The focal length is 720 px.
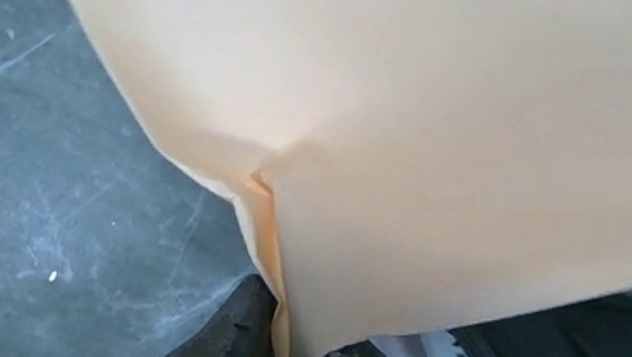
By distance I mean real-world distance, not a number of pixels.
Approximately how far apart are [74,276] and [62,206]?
0.104 ft

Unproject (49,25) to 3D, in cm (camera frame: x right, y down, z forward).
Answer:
(-11.1, -6.3, 30.2)

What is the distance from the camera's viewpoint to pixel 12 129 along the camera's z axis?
0.308 meters

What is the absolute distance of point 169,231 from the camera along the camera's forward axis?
0.314m

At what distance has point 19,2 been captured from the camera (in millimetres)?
300

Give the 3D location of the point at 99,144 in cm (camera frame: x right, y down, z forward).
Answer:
(-9.2, -1.4, 30.8)

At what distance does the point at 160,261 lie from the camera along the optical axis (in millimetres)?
316

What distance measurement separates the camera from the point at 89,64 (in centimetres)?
30.3

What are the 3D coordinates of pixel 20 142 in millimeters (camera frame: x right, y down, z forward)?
(-126, -15, 309)

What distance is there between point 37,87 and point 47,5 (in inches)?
1.34

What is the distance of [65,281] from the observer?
1.040ft

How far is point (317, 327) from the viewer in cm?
10.7

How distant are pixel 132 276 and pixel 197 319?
0.113ft

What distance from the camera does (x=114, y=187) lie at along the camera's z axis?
0.311 m

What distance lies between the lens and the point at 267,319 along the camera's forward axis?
116 millimetres
